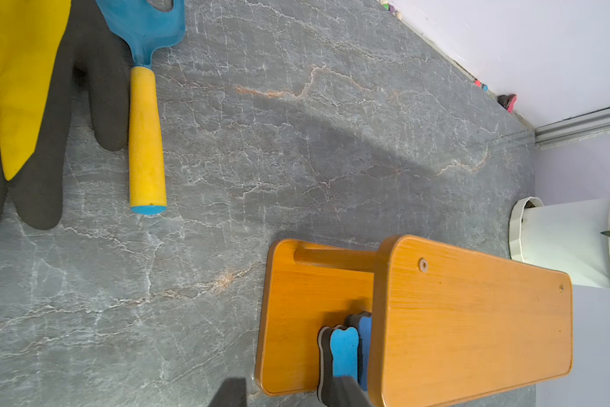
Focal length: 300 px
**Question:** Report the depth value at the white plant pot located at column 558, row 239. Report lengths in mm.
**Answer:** 504

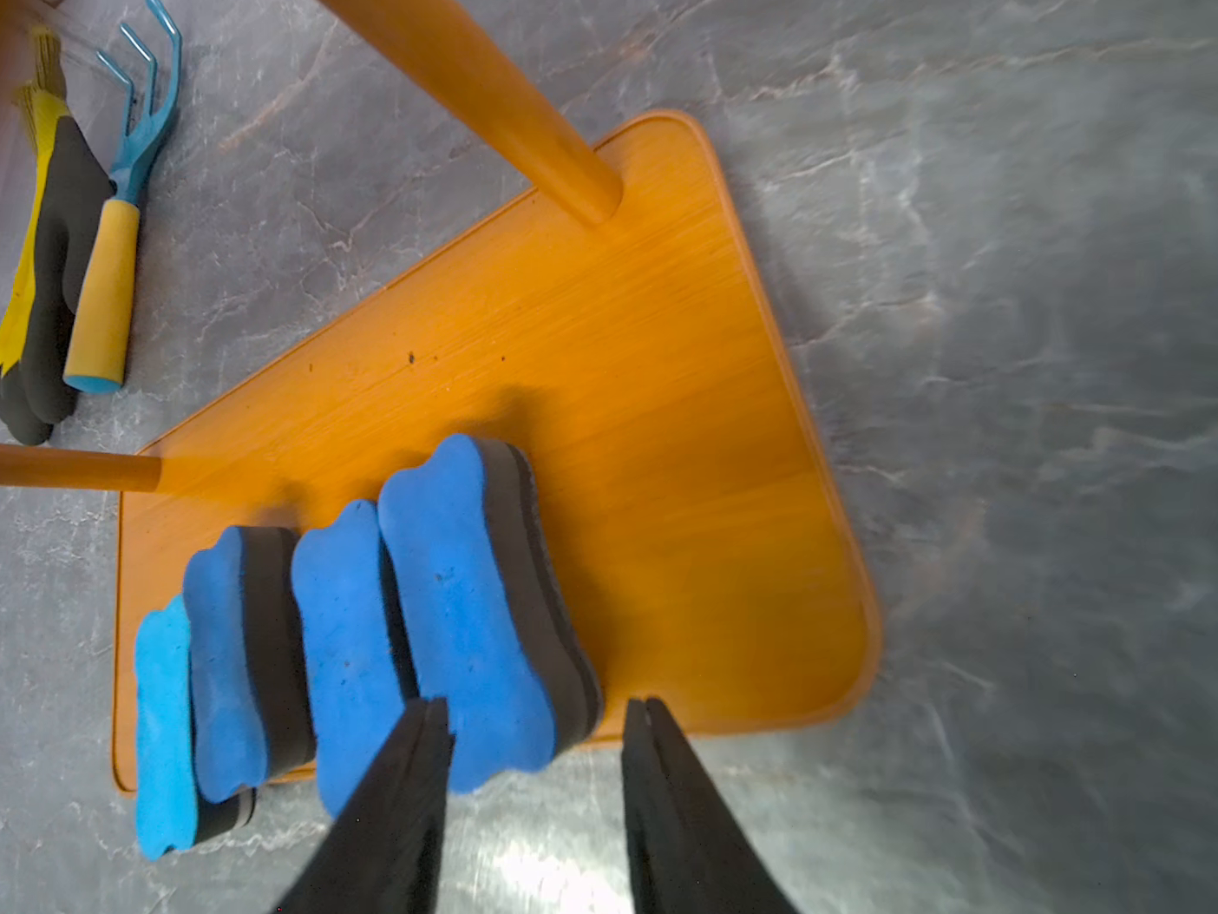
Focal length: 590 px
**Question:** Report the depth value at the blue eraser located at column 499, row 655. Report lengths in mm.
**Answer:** 122

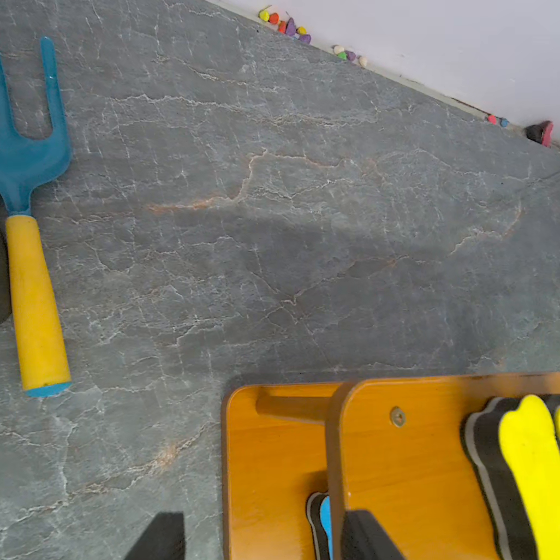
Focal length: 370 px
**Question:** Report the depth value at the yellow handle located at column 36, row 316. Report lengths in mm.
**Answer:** 212

